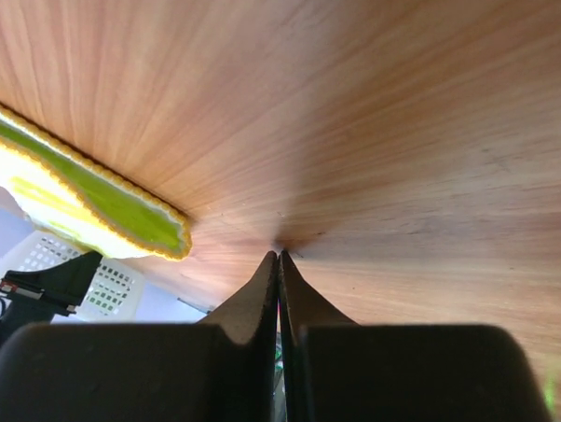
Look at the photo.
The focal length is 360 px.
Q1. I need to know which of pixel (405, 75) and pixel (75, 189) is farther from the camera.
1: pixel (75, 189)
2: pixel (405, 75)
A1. 1

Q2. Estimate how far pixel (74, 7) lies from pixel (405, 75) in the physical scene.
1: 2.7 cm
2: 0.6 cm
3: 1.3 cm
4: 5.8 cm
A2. 4

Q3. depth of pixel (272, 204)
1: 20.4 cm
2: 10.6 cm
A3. 2

